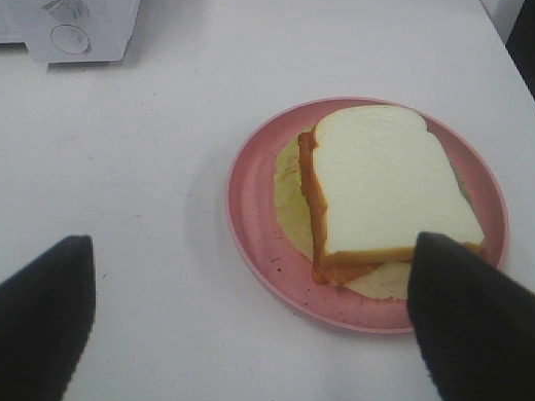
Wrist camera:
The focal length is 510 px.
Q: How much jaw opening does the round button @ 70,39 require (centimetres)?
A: 3.6 centimetres
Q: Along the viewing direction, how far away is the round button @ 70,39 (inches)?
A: 19.9 inches
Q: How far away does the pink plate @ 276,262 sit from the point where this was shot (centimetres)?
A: 38.3 centimetres
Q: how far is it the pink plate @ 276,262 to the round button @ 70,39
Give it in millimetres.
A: 299 millimetres
